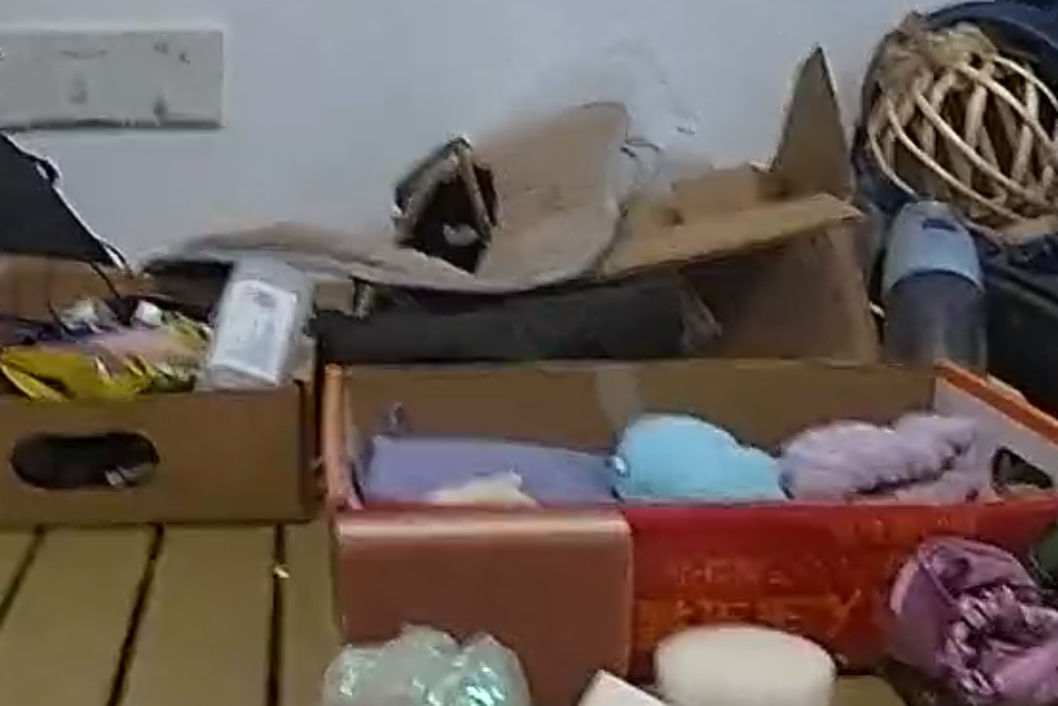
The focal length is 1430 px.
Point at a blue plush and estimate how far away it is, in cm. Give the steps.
Position in the image: (693, 458)
Edges: (611, 459), (773, 459)
Size in pixels = 773 - 611 = 162 px
Actual size ≈ 8.0 cm
Distance = focal length * actual size / size in pixels = 1430 * 8.0 / 162 = 70.6 cm
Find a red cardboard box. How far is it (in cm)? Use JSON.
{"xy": [758, 574], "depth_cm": 51.0}
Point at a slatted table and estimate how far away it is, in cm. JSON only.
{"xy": [186, 649], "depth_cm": 53.2}
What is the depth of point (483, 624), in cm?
46.6
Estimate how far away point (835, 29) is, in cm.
126.7
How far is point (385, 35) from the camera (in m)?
1.211
